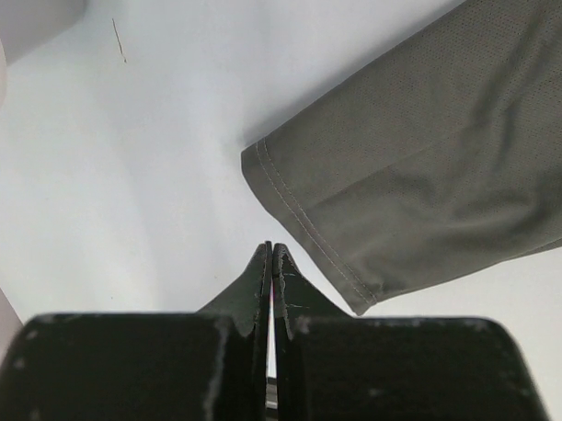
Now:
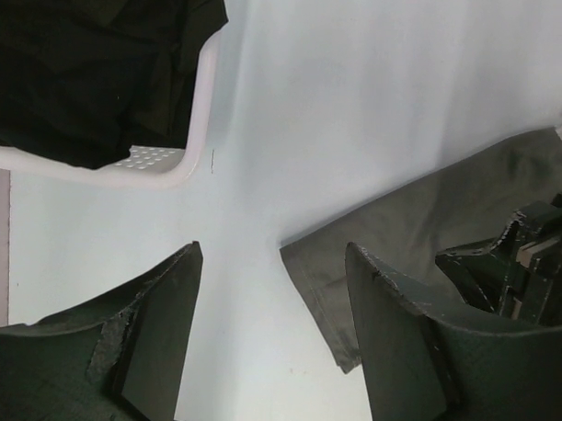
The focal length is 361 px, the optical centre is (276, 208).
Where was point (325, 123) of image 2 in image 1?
out of view
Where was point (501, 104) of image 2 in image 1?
out of view
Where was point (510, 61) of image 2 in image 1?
out of view
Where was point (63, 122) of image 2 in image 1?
out of view
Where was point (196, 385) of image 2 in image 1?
hidden
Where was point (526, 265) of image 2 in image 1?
out of view
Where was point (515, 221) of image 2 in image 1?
moved
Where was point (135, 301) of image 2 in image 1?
on the gripper
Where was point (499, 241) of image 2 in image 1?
moved
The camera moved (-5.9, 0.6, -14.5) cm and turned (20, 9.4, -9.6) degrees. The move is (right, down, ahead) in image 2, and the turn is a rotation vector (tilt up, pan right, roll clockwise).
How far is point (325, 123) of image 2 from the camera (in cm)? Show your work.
Same point in image 1: out of view, so can't triangulate
Depth by eye ~ 35.9 cm
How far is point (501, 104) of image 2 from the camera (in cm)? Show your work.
Same point in image 1: out of view, so can't triangulate
Depth by eye ~ 33.1 cm
